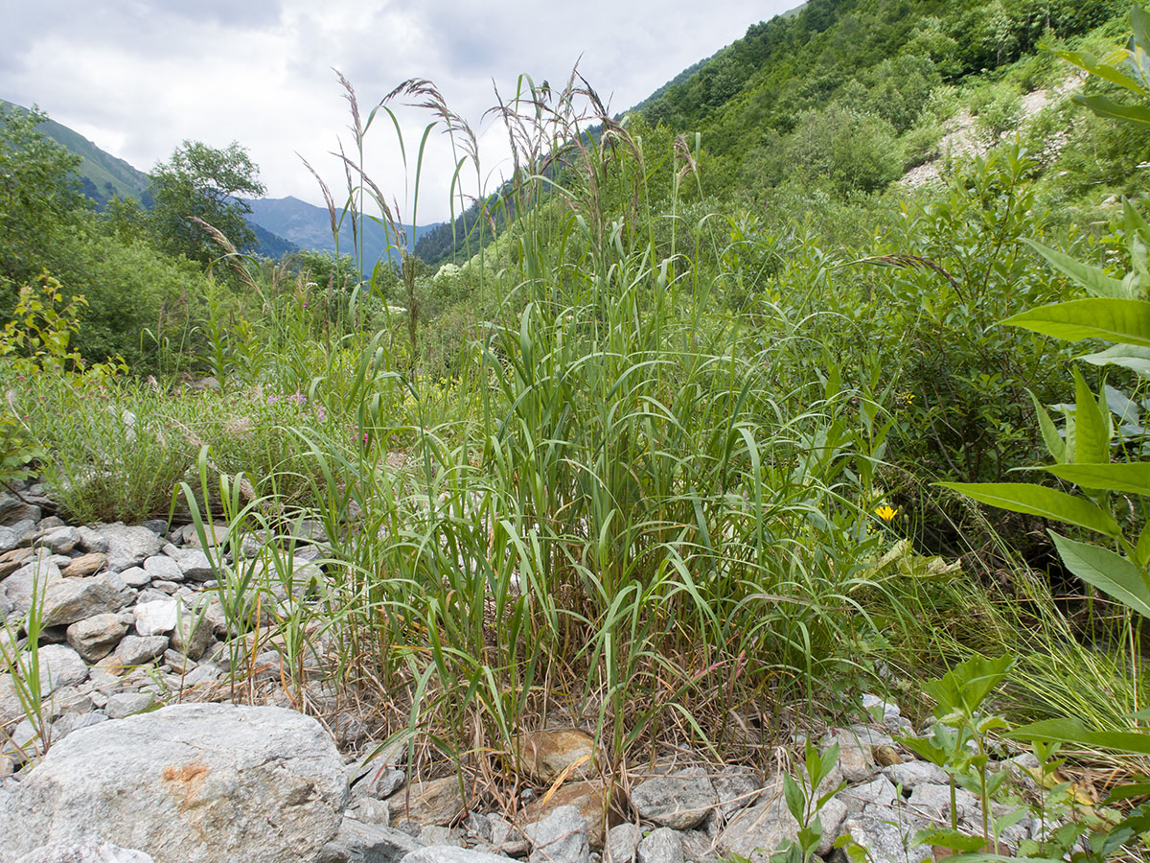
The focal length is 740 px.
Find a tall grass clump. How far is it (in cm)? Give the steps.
Pixel: (602, 476)
Opposite edges: (574, 75), (625, 756)
Apparent size = sqrt((625 - 574)^2 + (756 - 75)^2) = 683 px
Actual size ≈ 119.5 cm
Distance = focal length * actual size / apparent size = 740 * 119.5 / 683 = 129.5 cm
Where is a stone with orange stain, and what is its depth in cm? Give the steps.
Pixel: (581, 802)
Opposite edges: (530, 804), (610, 815)
Apparent size = sqrt((610 - 530)^2 + (815 - 804)^2) = 81 px
Actual size ≈ 12.7 cm
Distance = focal length * actual size / apparent size = 740 * 12.7 / 81 = 116.0 cm
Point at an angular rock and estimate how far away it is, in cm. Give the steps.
Pixel: (80, 598)
Opposite edges: (41, 606), (121, 591)
Apparent size = sqrt((121 - 41)^2 + (606 - 591)^2) = 81 px
Actual size ≈ 18.8 cm
Distance = focal length * actual size / apparent size = 740 * 18.8 / 81 = 171.8 cm
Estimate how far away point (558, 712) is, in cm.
130.6
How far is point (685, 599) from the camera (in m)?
1.294
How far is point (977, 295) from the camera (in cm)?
184.0
